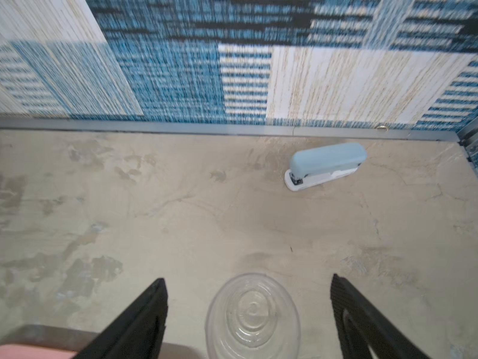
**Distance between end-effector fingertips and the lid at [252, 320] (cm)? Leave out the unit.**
14.4

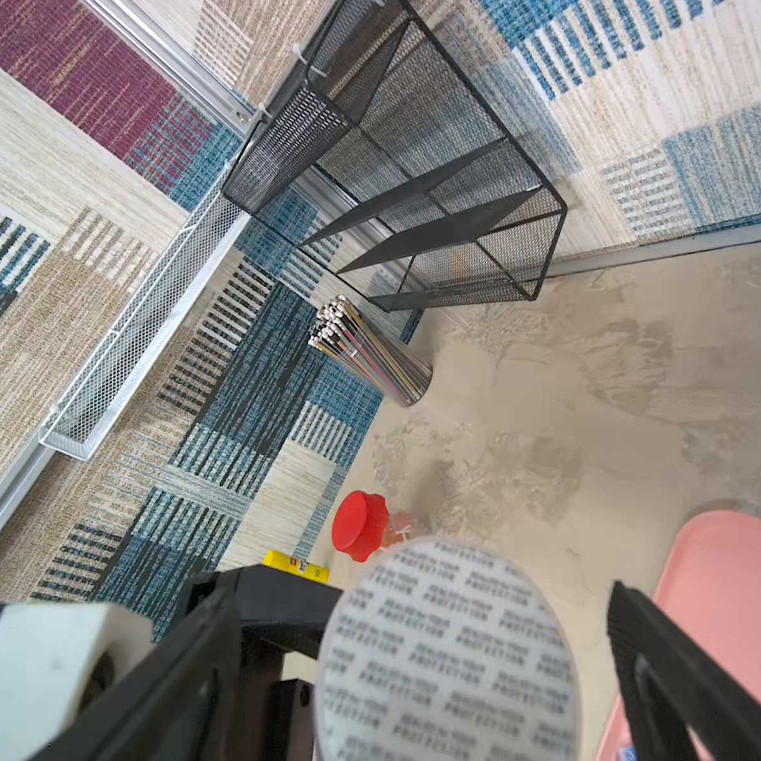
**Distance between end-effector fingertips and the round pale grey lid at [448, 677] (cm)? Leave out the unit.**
1.6

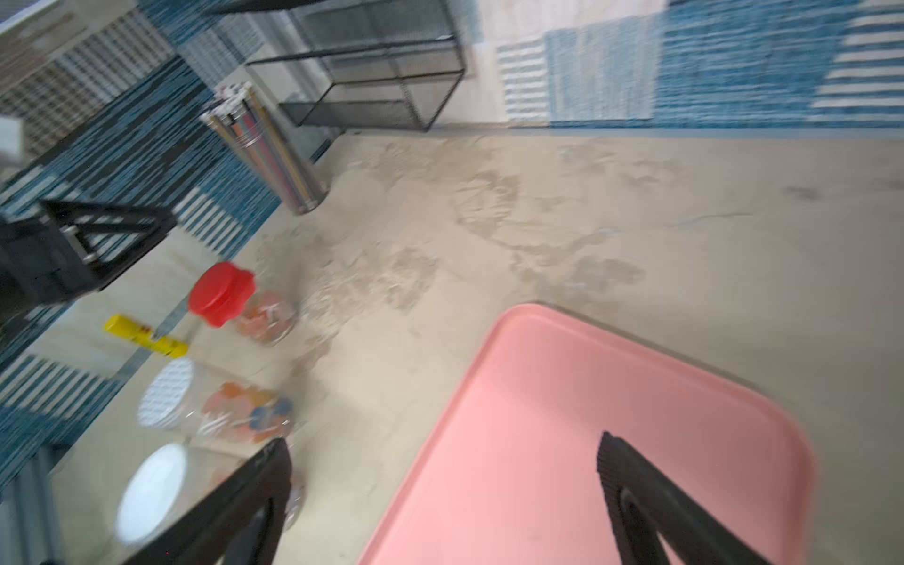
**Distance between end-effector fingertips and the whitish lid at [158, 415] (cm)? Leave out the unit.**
28.8

